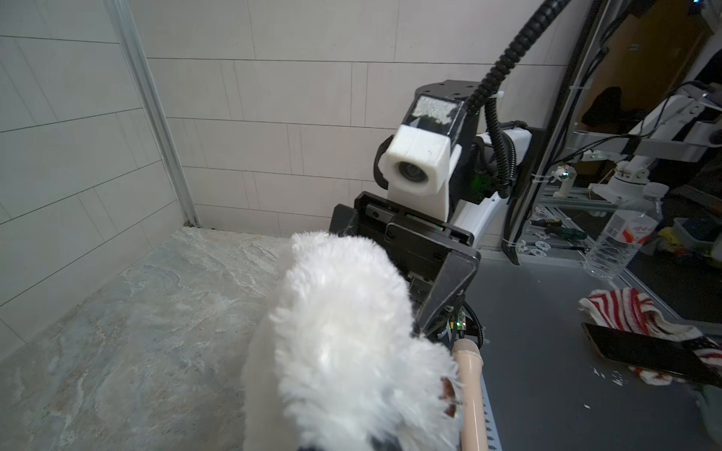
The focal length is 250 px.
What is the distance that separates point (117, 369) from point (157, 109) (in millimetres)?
620

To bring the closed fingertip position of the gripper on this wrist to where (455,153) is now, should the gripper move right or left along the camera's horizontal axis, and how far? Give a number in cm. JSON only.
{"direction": "right", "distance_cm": 6.8}

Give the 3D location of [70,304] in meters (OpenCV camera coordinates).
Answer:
(-0.624, 0.133, 0.562)

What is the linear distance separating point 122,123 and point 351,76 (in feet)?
1.917

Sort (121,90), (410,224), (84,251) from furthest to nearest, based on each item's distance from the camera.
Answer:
(121,90), (84,251), (410,224)

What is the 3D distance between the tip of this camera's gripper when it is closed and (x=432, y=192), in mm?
106

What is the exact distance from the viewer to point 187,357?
0.467 m

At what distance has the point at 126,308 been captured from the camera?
55.3cm

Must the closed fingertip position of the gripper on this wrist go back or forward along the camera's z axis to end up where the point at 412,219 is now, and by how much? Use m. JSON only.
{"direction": "forward", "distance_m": 0.106}

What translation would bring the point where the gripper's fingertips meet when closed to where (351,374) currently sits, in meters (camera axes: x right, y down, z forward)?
(0.002, -0.010, -0.012)

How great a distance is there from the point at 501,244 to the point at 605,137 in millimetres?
311

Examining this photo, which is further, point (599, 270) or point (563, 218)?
point (563, 218)

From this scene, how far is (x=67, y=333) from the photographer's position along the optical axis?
0.503 m

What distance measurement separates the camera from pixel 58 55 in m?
0.507

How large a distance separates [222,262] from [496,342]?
675 millimetres

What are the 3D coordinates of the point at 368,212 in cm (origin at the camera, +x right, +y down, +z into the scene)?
(1.7, -2.2, 22.2)

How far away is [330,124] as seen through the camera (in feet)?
2.172

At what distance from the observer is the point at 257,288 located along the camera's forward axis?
612 millimetres

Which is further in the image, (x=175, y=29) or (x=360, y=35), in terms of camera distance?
(x=175, y=29)

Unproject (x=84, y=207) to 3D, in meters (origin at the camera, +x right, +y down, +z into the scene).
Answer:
(-0.605, -0.072, 0.576)

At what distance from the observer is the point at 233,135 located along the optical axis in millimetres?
715

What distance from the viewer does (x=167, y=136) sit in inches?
28.86

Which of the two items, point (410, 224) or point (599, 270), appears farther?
point (599, 270)

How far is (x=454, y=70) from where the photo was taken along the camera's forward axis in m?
0.564

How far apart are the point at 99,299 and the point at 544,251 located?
3.769 feet

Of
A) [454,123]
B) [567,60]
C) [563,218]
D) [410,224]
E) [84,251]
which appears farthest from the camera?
[563,218]

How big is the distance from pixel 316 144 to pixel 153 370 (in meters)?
0.583
